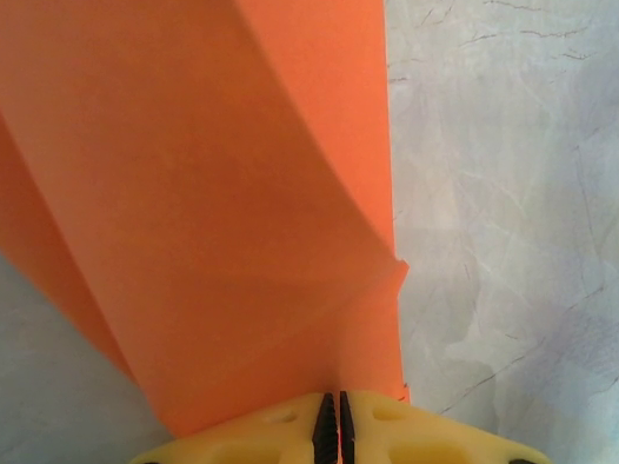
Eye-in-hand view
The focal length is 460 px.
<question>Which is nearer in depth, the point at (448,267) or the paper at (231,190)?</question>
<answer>the paper at (231,190)</answer>
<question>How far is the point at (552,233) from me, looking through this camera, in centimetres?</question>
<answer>~12.9 centimetres</answer>
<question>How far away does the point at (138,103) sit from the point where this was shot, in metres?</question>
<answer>~0.061 metres</answer>
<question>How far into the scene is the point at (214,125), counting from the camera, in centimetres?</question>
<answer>~6.7 centimetres</answer>
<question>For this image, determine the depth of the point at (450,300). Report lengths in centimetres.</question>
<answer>~10.9 centimetres</answer>
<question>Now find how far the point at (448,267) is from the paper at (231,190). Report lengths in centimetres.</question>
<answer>~5.8 centimetres</answer>
